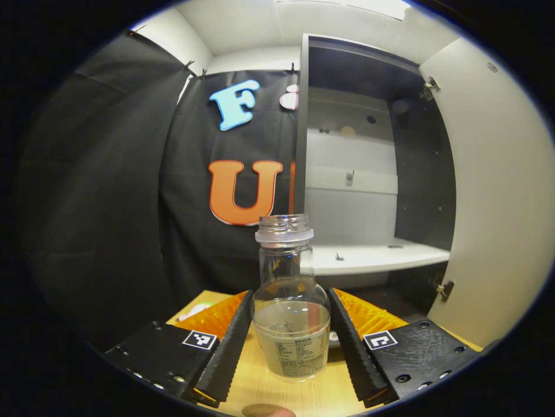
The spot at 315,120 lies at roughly 0.520m from the camera.
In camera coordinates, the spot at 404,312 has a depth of 0.295m.
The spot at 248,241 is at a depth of 0.658m.
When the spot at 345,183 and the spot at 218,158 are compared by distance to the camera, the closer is the spot at 345,183.
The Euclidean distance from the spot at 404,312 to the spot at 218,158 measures 0.843m.
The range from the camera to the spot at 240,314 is 0.101m.
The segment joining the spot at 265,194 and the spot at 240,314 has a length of 0.588m.
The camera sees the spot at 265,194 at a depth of 0.674m.
